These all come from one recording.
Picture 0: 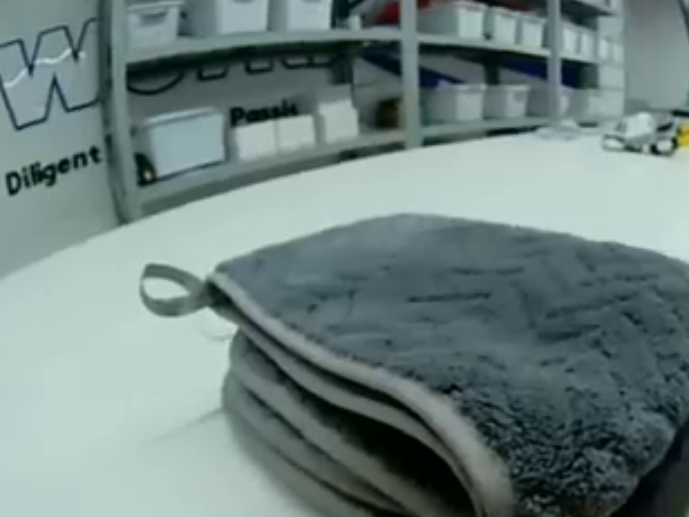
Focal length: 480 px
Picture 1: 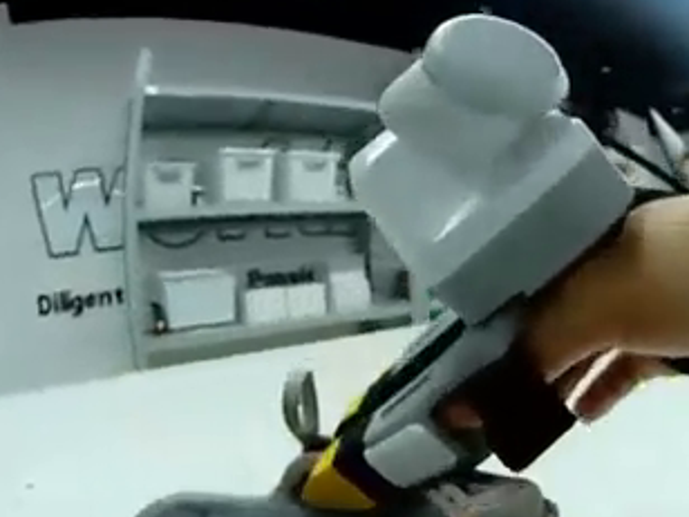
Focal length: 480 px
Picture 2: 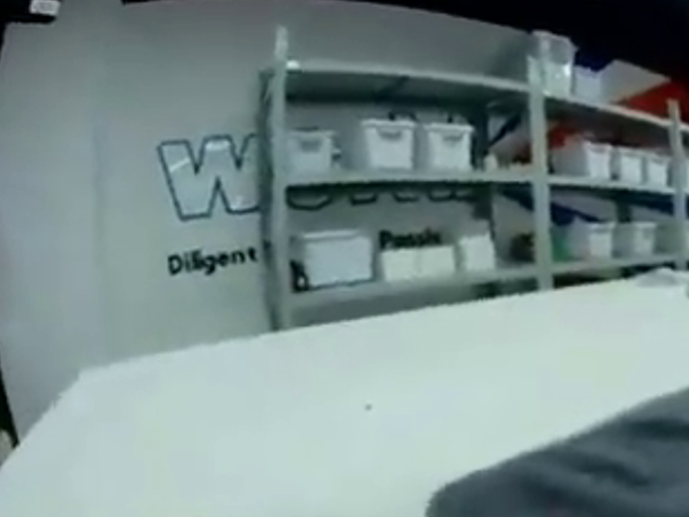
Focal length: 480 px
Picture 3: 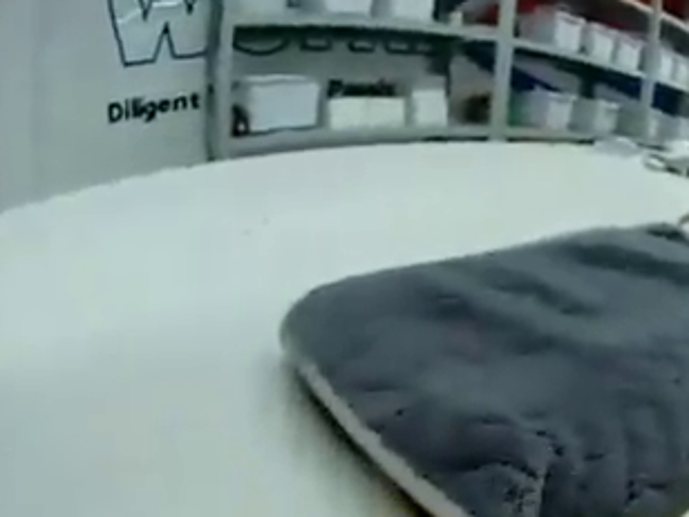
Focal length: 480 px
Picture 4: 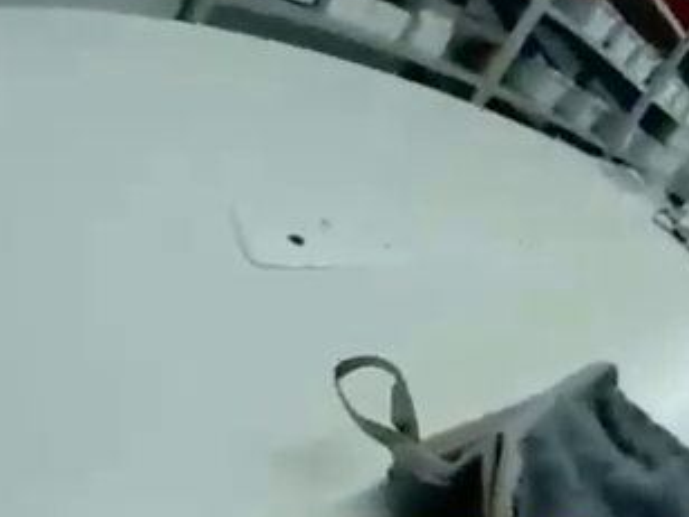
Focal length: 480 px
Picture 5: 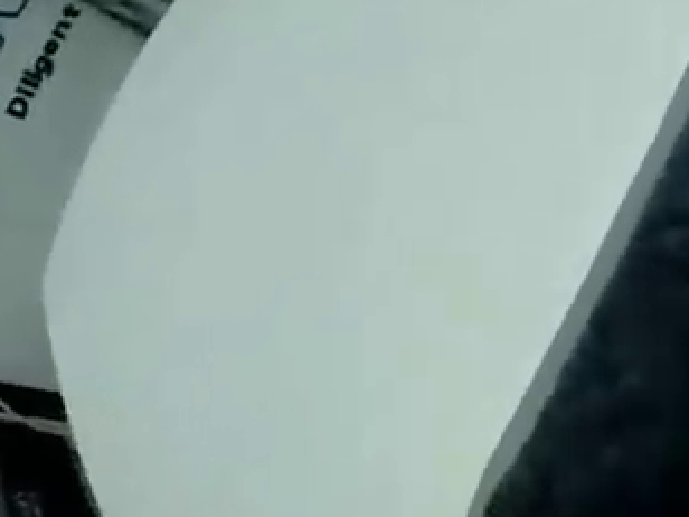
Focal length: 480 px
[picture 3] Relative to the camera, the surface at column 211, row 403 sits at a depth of 0.2 m.
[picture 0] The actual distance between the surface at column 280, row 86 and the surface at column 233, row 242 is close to 2.4 m.
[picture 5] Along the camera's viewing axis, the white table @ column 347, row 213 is 0.2 m out.
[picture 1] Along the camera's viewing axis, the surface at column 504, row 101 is 0.1 m out.
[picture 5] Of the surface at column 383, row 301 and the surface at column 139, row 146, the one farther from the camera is the surface at column 139, row 146.
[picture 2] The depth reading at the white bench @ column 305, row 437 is 0.5 m.
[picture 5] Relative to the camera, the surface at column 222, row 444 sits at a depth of 0.2 m.
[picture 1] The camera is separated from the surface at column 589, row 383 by 0.2 m.
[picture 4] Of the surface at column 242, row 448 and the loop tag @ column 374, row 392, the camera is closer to the surface at column 242, row 448.
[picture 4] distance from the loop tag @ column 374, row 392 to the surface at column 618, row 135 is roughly 3.7 m
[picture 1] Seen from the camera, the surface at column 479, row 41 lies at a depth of 0.1 m.
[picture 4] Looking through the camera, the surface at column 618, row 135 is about 3.1 m away.
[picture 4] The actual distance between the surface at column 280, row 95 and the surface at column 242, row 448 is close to 0.4 m.
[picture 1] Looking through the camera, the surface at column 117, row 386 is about 0.8 m away.
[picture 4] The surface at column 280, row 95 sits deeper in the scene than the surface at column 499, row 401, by 0.3 m.
